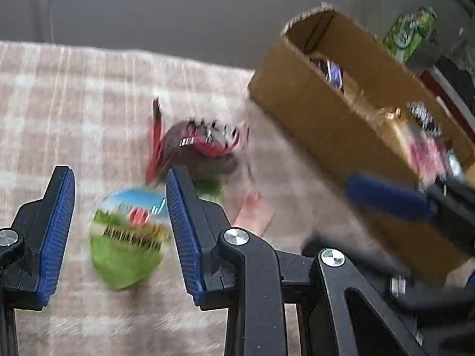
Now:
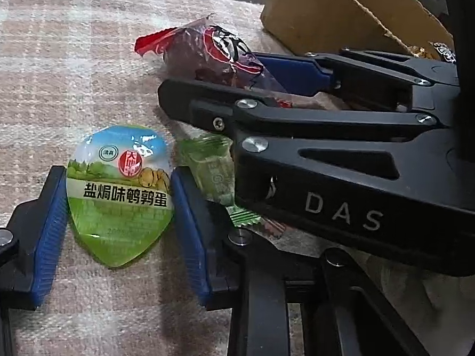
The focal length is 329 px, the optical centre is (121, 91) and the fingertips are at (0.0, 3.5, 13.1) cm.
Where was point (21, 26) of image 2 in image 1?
[46, 93]
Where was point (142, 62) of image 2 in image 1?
[142, 129]
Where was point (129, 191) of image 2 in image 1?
[134, 237]
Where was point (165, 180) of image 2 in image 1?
[164, 230]
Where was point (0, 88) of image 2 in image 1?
[30, 145]
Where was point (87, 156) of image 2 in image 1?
[104, 209]
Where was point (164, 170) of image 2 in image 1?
[164, 224]
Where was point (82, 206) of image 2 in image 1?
[100, 243]
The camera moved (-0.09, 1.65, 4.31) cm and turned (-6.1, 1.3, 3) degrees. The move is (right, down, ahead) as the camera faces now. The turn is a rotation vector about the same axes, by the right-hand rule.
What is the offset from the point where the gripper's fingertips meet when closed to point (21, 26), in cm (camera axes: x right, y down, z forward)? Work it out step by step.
Match in image 1: (46, 93)
Lens distortion: too large to triangulate
Estimated depth ≈ 17.1 cm
Right of the camera ≈ -5.5 cm
Down from the camera ≈ -3.5 cm
From the fingertips = (right, down, depth) − fingertips = (-5.5, -3.5, 17.1) − (0.0, 3.5, 13.1) = (-5.5, -7.0, 4.0) cm
If I closed now, would that point be between the fingertips? no
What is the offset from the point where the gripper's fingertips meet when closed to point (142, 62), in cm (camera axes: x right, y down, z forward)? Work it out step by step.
Match in image 1: (142, 129)
Lens distortion: small
With the camera's turn undone = (142, 129) rotated by (6.1, -1.3, -3) degrees = (135, 93)
Disparity in y = 93 − 62 = 31 px
Pixels from centre = 93 − 91 = 2 px
Depth = (focal length × move down − pixels from centre × move ahead) / disparity = (329 × 1.65 − 2 × 4.31) / 31 = (542.85 − 8.62) / 31 = 534.23 / 31 = 17.2 cm
Right of the camera = (x − centre x) × depth / focal length = (142 − 121) × 17.2 / 329 = 1.1 cm
Down from the camera = (y − centre y) × depth / focal length = (62 − 91) × 17.2 / 329 = -1.5 cm
From the fingertips = (right, down, depth) − fingertips = (1.1, -1.5, 17.2) − (0.0, 3.5, 13.1) = (1.1, -5.0, 4.1) cm
If I closed now, would that point be between the fingertips? no
